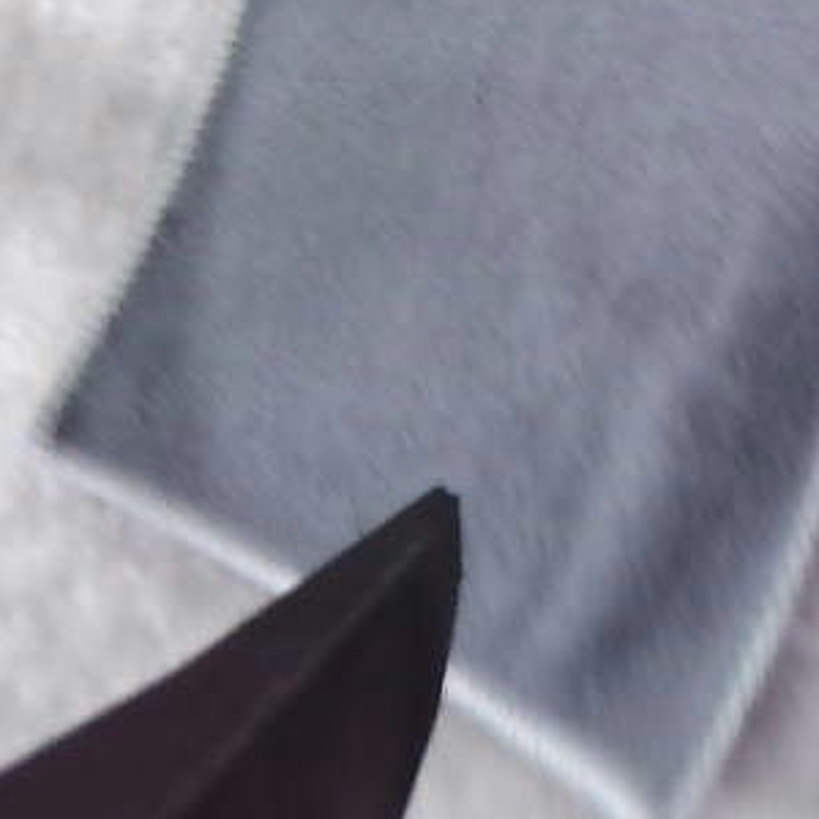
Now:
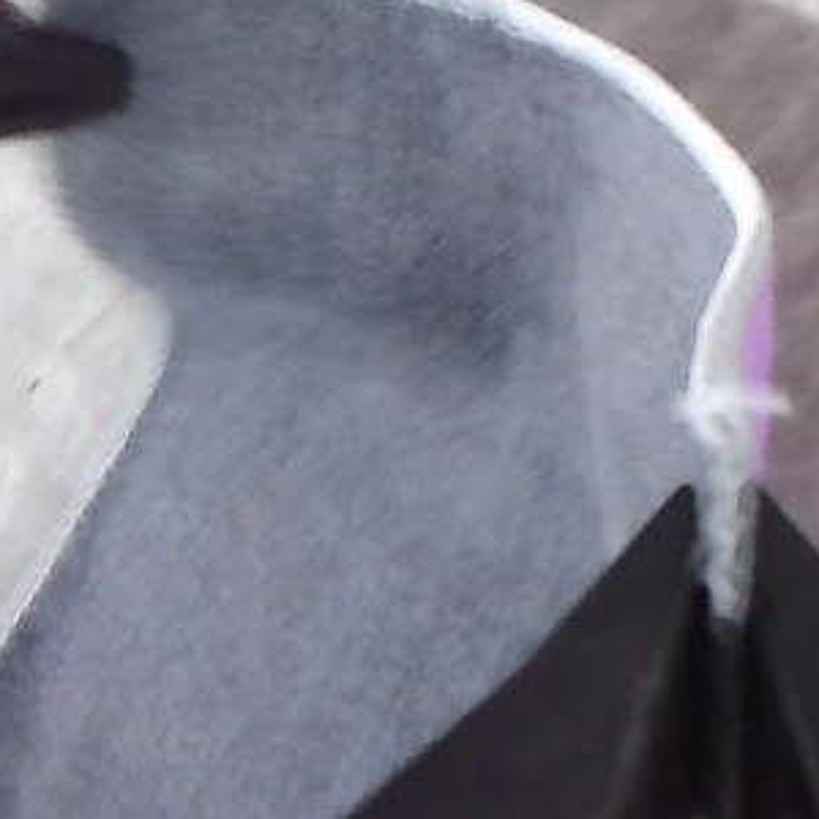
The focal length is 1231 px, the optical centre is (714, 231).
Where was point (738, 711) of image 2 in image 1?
on the gripper
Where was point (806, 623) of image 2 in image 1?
on the gripper
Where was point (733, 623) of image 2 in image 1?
on the gripper
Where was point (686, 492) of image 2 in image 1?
on the gripper
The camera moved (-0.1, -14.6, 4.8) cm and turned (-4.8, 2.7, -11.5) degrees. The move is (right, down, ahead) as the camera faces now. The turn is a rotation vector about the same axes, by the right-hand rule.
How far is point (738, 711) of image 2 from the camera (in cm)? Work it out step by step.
Same point in image 1: it moves with the camera, so can't triangulate
Depth by eye ≈ 10.4 cm
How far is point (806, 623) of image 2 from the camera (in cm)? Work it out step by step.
Same point in image 1: it moves with the camera, so can't triangulate
Depth by eye ≈ 9.4 cm
